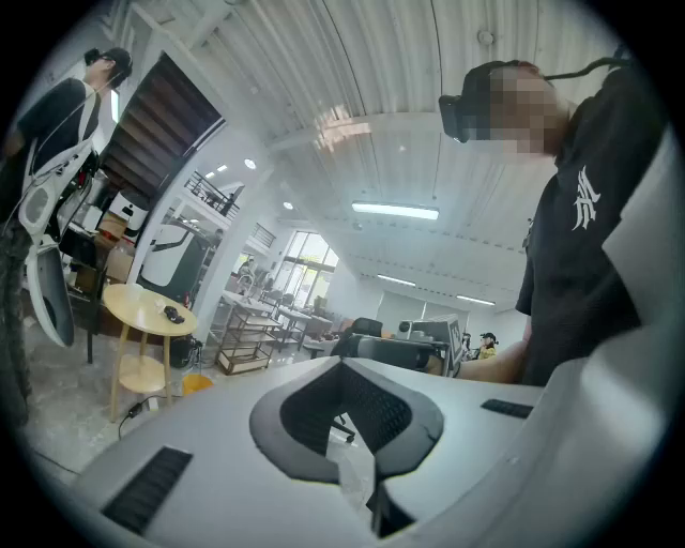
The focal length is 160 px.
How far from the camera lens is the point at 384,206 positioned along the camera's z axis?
78.27 inches

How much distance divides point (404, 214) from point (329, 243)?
2.321 meters

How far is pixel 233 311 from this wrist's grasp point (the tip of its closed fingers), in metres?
1.995

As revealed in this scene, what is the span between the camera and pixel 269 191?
2.020 meters

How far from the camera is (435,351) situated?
0.597ft

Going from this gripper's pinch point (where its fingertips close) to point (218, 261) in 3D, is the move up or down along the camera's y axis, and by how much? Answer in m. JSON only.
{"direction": "up", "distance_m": 0.214}

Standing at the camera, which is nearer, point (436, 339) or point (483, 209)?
point (436, 339)

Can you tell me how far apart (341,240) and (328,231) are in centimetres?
72.5

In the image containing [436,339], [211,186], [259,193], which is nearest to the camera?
[436,339]

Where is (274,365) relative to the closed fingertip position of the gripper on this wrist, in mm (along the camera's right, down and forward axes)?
(-1035, 1312, 2040)

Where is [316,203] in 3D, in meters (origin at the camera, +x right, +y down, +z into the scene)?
(-0.527, -1.422, 3.048)

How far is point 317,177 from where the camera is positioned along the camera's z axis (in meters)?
2.338

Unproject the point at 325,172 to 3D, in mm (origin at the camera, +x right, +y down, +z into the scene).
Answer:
(-254, -1544, 2196)

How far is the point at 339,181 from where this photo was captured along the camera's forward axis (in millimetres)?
2274

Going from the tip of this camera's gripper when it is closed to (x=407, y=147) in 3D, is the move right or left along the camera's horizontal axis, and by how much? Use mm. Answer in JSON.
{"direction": "right", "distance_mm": 689}

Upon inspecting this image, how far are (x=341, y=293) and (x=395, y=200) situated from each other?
3.800 meters

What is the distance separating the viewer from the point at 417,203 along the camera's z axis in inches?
84.57

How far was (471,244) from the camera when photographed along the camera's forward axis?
2420mm

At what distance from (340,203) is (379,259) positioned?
2.270 meters

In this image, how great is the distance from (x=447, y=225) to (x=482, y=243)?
2.501 ft

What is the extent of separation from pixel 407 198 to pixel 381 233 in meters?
1.103

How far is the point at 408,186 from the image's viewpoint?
6.327 ft

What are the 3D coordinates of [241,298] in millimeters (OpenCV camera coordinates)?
(-1434, 326, 2063)

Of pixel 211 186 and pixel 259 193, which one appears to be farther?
pixel 211 186

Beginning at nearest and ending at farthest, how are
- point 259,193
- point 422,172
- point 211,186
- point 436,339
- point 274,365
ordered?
point 436,339 → point 422,172 → point 259,193 → point 274,365 → point 211,186

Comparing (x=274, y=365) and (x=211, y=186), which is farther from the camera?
(x=211, y=186)

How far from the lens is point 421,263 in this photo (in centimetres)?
390.7
